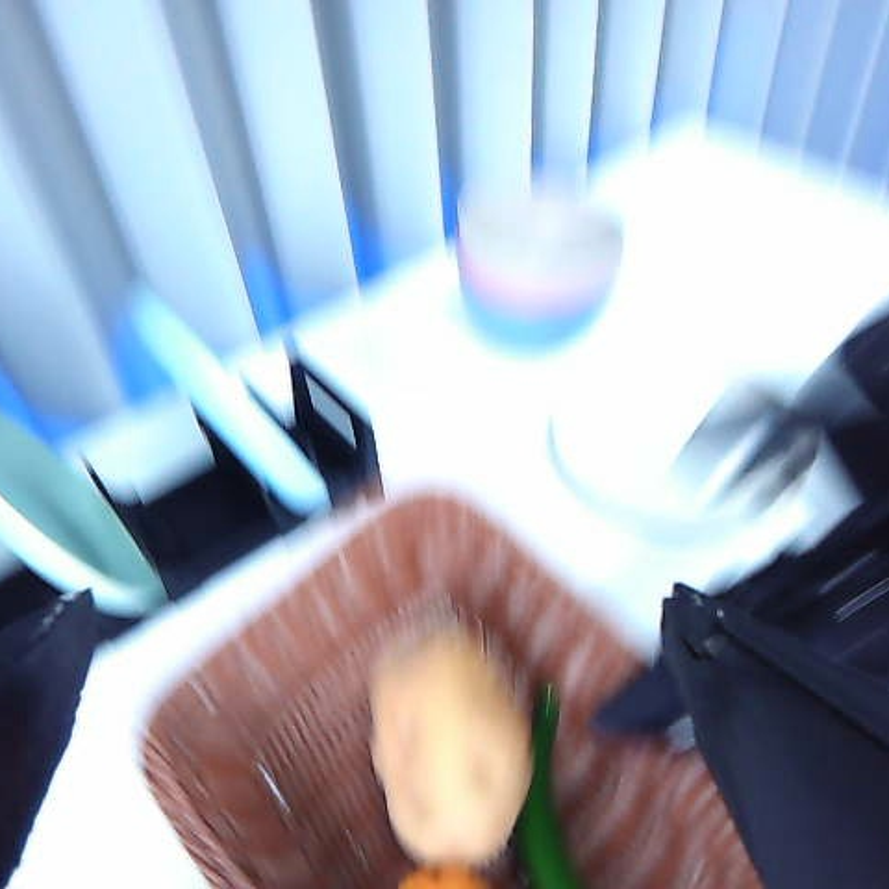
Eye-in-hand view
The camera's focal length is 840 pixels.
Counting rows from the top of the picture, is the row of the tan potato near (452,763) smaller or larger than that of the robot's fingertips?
Larger.
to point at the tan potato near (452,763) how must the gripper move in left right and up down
3.0 cm right, 18.2 cm down.
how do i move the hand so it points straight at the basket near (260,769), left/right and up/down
6.7 cm left, 25.5 cm down.
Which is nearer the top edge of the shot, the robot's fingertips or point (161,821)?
The robot's fingertips.
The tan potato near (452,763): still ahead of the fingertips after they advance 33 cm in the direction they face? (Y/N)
N.
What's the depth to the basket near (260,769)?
46.1 cm.
